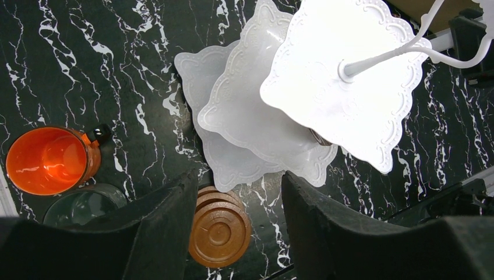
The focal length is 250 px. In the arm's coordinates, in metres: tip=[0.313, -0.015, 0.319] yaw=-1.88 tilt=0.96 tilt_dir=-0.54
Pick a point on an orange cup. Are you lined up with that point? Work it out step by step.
Orange cup: at (53, 156)
Where the gripper would land, going straight down: (186, 159)
Offset right in the image ≈ -0.197 m
Offset up in the image ≈ 0.008 m
Image right, in the arm's axes = (cos(yaw), sin(yaw)) = (cos(-1.88), sin(-1.88)) = (-0.304, -0.953)
Image up, in the arm's axes = (-sin(yaw), cos(yaw)) = (0.953, -0.304)
Move = offset right × image right + offset up × image up = -0.197 × (-0.304, -0.953) + 0.008 × (0.953, -0.304) = (0.068, 0.185) m
Goal = tip + move = (0.313, -0.015) + (0.068, 0.185) = (0.381, 0.170) m
Length of the move = √(0.068² + 0.185²) = 0.197 m
Lined up (within 0.02 m)? 0.197 ≥ 0.02, so no
